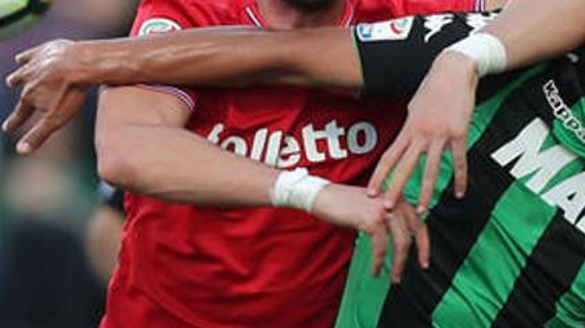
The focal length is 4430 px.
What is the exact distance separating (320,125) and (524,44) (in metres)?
0.77

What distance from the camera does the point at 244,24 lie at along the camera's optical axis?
10.9m

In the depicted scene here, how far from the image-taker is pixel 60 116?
10348 millimetres

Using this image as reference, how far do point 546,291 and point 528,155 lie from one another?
33 centimetres

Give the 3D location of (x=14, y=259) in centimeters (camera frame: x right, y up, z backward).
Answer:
(-133, -46, -2123)

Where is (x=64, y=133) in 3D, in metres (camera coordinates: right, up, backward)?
(-1.09, 0.15, -21.20)

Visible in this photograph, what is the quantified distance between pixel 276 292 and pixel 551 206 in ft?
2.62

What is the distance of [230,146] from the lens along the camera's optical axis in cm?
1066

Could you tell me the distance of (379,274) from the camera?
9803mm

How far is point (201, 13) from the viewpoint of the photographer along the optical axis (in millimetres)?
10920

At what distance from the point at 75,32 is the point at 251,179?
1195 cm

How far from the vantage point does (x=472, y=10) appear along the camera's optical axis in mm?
11103

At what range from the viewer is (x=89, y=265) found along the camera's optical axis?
2113cm

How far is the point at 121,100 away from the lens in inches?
406

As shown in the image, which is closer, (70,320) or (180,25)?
(180,25)

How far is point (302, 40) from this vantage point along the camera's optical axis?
34.2 feet

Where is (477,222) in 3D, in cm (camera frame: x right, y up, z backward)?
(43, -14, -1035)

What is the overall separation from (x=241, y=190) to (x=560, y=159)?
95 centimetres

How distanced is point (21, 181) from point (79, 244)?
18.0 inches

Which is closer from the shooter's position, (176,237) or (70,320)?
(176,237)
